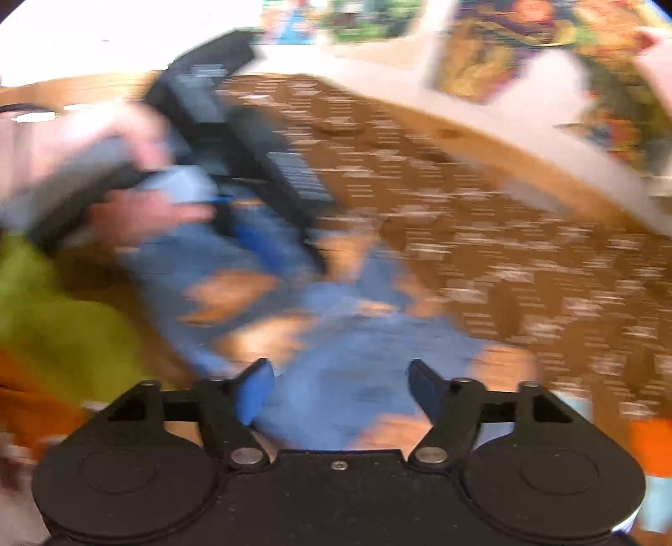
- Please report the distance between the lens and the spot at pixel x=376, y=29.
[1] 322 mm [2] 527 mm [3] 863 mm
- 2
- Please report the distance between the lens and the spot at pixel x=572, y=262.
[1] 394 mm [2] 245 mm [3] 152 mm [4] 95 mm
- 1
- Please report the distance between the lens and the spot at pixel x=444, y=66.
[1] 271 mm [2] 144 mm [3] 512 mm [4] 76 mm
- 3
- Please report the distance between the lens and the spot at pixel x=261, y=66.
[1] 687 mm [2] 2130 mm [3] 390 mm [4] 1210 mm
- 1
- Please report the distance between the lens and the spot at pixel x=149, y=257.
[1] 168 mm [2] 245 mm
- 2
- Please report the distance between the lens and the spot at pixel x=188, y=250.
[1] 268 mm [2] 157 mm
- 1
